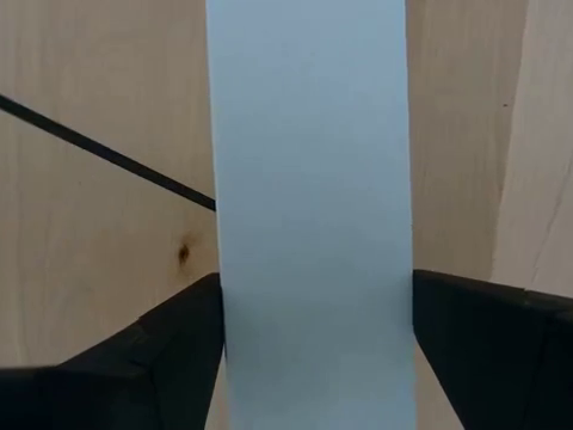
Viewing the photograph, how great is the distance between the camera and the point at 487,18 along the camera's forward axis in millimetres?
137

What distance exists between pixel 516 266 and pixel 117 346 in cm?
13.9

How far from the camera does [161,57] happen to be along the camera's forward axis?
5.11 inches

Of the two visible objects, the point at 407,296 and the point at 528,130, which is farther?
the point at 528,130

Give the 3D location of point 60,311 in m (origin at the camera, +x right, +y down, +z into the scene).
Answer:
(-0.078, 0.033, 0.131)

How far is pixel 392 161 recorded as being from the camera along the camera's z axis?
0.101 metres

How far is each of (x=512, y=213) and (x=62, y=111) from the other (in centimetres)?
16.2

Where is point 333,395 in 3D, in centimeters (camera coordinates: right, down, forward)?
(1.3, 4.8, 10.3)

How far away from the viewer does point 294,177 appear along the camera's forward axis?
0.099 m

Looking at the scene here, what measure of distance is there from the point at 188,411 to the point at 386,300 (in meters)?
0.055

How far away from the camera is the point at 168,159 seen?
13.2 cm

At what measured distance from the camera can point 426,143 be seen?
136 mm

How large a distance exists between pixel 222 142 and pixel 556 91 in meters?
0.128

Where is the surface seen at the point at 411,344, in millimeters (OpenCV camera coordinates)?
(33, 35, 103)

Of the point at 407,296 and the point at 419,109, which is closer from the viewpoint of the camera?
the point at 407,296

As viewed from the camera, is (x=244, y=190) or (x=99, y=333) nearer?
(x=244, y=190)

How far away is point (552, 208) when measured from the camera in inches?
5.70

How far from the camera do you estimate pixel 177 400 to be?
6.9 centimetres

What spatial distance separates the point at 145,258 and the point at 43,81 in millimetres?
67

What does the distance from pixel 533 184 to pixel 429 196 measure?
0.042 m

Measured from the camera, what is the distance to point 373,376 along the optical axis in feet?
0.336
